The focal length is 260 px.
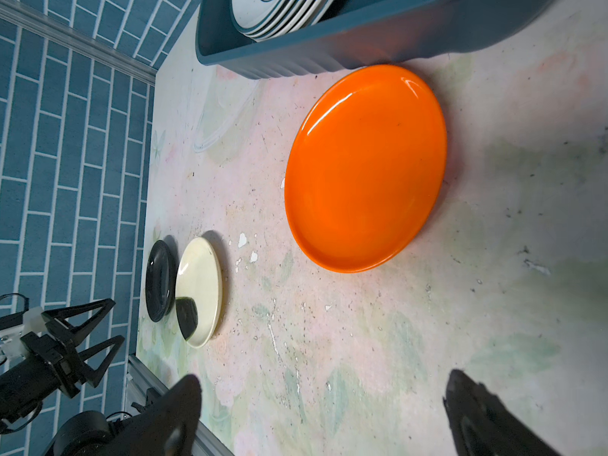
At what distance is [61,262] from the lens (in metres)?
0.631

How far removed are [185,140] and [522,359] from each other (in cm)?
59.0

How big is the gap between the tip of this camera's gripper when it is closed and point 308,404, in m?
0.175

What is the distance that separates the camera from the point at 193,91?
52.8 cm

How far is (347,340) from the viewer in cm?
21.1

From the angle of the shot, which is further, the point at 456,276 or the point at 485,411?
the point at 456,276

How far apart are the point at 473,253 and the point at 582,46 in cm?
11.2

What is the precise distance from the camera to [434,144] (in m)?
0.162

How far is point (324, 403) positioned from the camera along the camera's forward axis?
0.221m

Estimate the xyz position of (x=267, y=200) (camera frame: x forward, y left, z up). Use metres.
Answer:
(0.313, 0.042, 0.030)

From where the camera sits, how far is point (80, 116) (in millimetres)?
682

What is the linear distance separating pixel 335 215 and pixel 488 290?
0.399ft

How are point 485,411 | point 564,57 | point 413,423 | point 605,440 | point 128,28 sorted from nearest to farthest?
point 485,411 < point 605,440 < point 564,57 < point 413,423 < point 128,28

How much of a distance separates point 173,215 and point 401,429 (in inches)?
20.96

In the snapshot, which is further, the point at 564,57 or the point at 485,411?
the point at 564,57

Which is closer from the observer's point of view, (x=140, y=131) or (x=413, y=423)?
(x=413, y=423)

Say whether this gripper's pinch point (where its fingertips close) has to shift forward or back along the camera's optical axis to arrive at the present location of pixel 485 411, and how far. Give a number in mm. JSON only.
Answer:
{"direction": "back", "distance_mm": 25}

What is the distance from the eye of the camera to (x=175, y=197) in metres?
0.552

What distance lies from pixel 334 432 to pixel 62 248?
2.415ft

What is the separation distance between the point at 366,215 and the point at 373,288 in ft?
0.177

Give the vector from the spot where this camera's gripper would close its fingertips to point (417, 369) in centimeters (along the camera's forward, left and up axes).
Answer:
(7.6, -7.3, -3.6)

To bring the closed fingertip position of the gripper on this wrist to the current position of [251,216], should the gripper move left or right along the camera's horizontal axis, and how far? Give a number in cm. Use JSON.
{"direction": "left", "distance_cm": 7.1}

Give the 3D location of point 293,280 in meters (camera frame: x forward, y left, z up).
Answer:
(0.266, 0.009, -0.052)

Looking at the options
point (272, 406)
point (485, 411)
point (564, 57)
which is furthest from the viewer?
point (272, 406)

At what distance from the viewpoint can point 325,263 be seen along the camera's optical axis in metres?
0.210

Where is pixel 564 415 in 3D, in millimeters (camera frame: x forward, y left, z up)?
(116, -129, -87)

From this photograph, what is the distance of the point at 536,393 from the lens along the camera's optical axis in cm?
12.4
